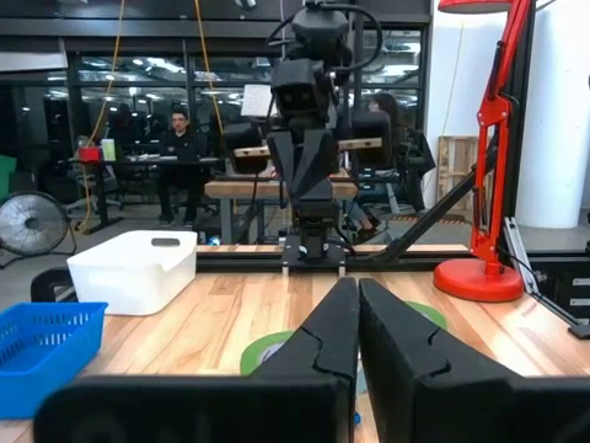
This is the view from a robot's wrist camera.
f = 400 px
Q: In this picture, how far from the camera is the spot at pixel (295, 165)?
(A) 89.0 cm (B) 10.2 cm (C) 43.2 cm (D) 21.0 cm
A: C
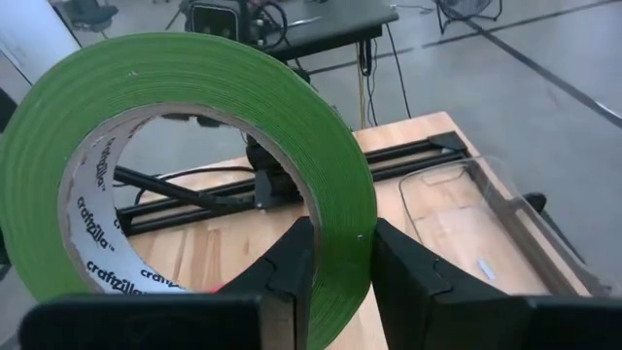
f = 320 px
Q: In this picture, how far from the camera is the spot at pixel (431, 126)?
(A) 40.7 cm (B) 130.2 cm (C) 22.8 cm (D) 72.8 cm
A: D
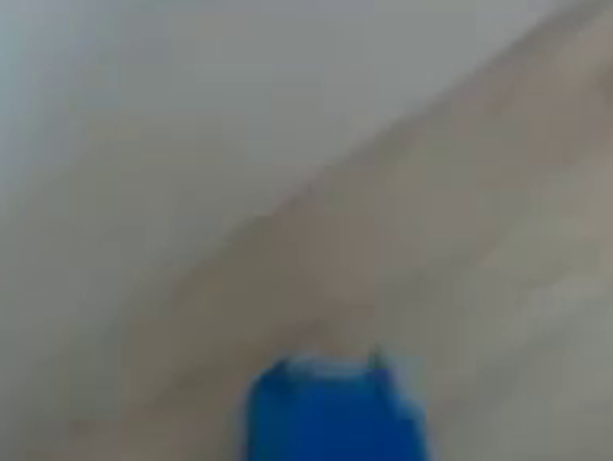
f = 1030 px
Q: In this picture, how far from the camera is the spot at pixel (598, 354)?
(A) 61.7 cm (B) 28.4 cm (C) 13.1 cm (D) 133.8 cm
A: C
